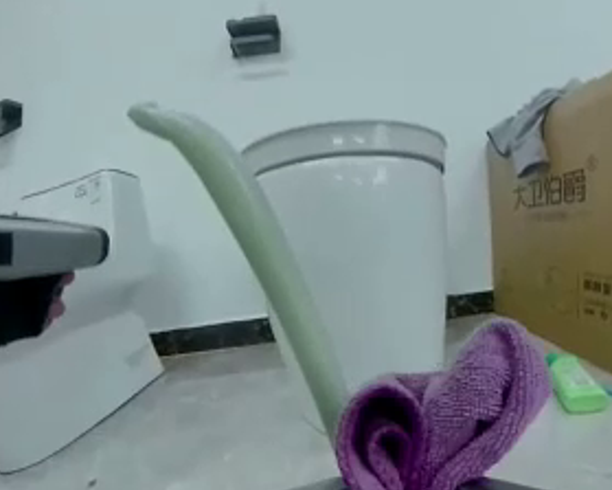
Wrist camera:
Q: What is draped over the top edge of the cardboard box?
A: A grey cloth
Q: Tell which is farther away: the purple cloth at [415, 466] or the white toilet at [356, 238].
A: The white toilet.
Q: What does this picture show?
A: A bathroom-like room with a white toilet, a large white bin, a cardboard box, a pale green curved handle and a rolled purple cloth in the foreground.
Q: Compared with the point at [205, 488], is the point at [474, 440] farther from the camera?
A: No.
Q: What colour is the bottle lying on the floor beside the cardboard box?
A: Bright green
